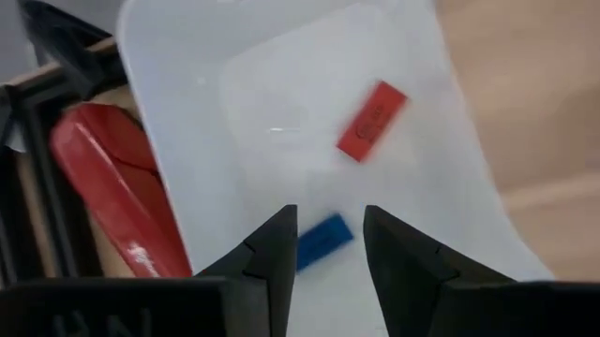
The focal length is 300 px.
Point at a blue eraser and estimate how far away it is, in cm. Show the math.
Position in the image: (322, 240)
Endpoints: (310, 229), (326, 255)
Size in the image = √((326 - 310)² + (255 - 229)²) = 31 px
True size ≈ 1.9 cm
Distance from the camera = focal length · true size / size in the image = 300 · 1.9 / 31 = 18.4 cm
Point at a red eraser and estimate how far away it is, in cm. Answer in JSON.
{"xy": [373, 121], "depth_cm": 18.3}
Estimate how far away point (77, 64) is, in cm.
20.0
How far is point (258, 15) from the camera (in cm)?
17.3
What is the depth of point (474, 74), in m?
0.18
